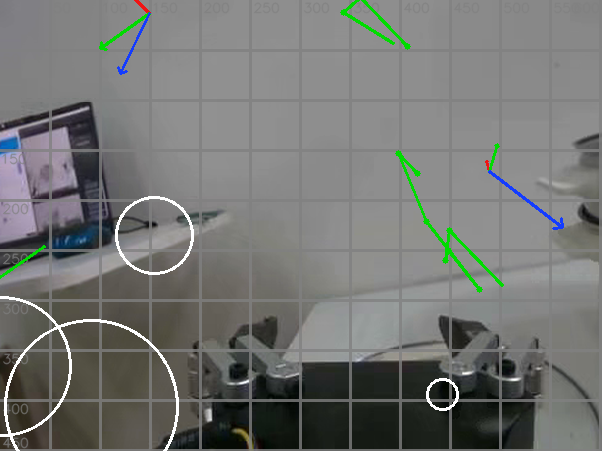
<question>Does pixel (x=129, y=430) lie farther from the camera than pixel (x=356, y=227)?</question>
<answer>Yes</answer>
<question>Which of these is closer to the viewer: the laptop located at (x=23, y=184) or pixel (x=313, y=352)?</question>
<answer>Pixel (x=313, y=352)</answer>
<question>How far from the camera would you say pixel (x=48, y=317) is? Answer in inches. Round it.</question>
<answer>40 in</answer>
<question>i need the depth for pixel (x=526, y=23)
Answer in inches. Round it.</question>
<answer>24 in</answer>
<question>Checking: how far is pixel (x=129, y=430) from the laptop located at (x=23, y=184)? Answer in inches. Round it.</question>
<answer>24 in</answer>
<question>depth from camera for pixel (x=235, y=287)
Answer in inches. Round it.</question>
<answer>34 in</answer>
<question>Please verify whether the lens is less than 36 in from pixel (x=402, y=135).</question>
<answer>Yes</answer>
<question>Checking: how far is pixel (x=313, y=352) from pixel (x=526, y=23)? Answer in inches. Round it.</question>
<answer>24 in</answer>
